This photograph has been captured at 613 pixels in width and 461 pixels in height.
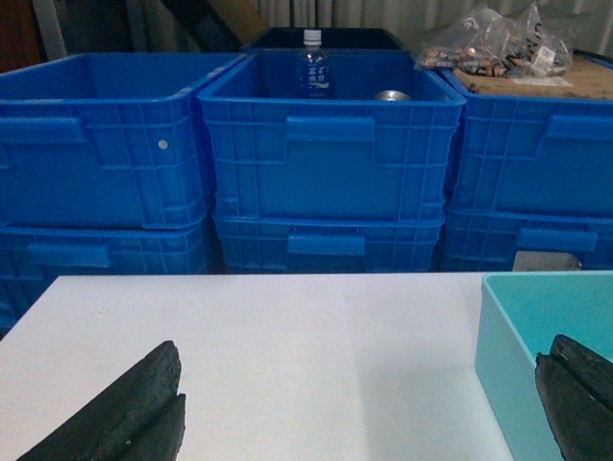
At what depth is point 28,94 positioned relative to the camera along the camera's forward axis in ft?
2.23

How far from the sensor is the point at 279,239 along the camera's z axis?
23.94 inches

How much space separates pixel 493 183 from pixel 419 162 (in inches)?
4.93

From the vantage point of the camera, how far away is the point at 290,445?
0.36 meters

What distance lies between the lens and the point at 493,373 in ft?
1.20

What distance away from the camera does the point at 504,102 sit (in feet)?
1.77

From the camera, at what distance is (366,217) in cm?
58.9

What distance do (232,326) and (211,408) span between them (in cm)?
11.1

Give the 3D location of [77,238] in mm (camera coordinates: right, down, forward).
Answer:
(-291, 10, 580)

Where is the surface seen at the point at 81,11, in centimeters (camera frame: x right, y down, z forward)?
(-47.7, -46.7, 98.4)

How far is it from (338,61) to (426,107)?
424 millimetres

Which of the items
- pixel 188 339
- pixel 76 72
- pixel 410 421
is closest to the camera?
pixel 410 421

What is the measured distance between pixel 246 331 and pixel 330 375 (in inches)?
4.34

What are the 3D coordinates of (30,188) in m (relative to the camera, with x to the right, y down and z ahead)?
(-0.334, -0.050, 0.555)

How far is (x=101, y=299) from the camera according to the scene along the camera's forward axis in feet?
1.76

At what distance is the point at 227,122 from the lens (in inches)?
21.15

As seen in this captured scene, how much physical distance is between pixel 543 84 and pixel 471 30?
145 mm

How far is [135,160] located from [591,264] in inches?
25.06

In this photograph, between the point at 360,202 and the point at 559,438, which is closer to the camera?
the point at 559,438

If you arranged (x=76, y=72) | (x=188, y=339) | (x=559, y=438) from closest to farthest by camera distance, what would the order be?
(x=559, y=438) → (x=188, y=339) → (x=76, y=72)

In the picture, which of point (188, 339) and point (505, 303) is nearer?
point (505, 303)

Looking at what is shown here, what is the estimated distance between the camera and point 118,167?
529mm
